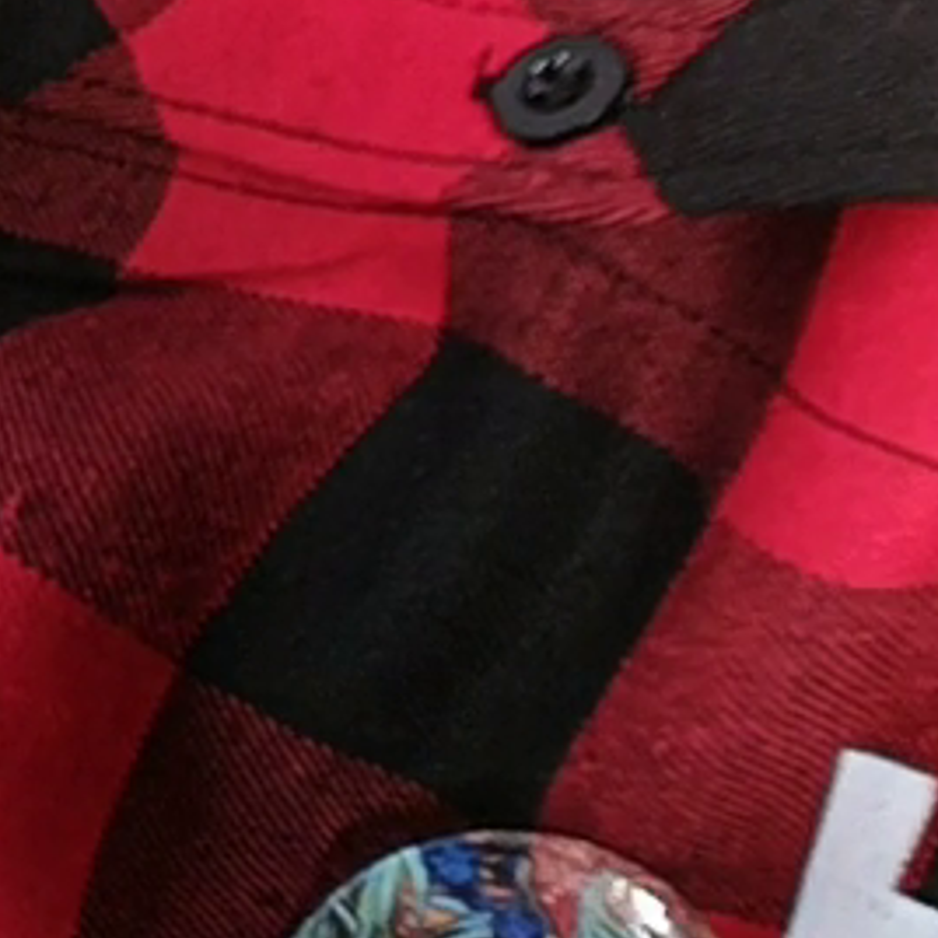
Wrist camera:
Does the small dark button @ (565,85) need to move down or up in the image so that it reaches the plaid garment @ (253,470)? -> down
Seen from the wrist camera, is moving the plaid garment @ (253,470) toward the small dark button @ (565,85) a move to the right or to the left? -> right
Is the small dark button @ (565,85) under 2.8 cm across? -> Yes
